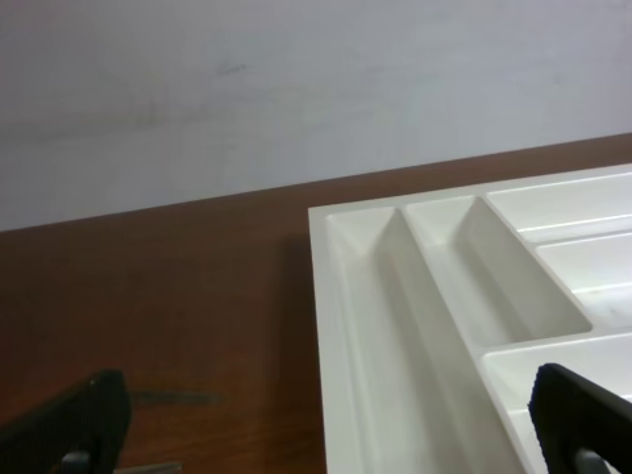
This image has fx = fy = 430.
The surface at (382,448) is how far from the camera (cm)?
25.7 cm
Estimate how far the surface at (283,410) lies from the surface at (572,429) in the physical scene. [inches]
9.4 in
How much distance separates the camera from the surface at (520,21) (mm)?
539 mm
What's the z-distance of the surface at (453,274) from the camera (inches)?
15.4 in
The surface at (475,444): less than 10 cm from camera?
Nope
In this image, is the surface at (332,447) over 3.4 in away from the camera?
Yep
